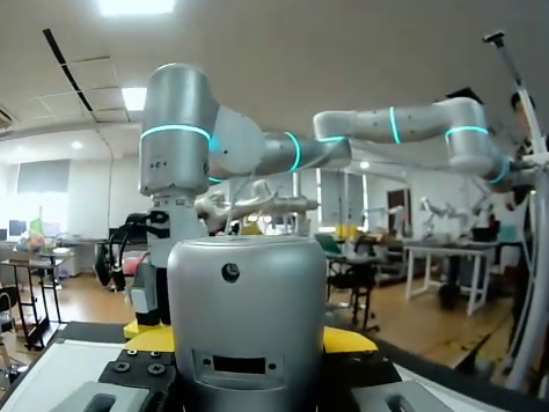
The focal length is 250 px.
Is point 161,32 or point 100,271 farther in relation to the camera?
point 100,271

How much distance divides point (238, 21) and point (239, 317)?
7.275 feet

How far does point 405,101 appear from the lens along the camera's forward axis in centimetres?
278.1

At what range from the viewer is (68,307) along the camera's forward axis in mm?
2062

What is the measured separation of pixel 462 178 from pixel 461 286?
1771 mm

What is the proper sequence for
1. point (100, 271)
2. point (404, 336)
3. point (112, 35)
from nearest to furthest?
point (112, 35)
point (404, 336)
point (100, 271)

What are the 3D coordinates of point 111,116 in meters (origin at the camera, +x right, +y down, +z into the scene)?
(-2.368, -1.396, 2.888)

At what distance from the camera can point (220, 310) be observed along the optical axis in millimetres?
60

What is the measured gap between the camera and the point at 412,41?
1627mm

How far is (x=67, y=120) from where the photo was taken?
260.0 cm

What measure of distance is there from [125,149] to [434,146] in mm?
5932

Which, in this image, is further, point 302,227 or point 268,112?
point 268,112

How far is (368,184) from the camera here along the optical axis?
4.995 meters

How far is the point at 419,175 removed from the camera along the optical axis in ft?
14.505

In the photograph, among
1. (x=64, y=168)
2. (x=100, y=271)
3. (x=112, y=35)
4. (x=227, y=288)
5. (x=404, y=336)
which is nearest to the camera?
(x=227, y=288)

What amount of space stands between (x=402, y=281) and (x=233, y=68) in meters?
4.229

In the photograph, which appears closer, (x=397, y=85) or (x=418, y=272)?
(x=397, y=85)

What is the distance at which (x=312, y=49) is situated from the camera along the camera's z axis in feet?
6.535

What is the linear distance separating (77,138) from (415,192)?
643.4 cm

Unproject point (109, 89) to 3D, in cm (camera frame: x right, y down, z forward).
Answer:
(-193.8, -146.3, 222.5)

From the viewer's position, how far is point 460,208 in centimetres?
307.7

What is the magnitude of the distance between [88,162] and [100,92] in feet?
6.686

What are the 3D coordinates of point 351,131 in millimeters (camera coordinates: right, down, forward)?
(213, -206, 631)
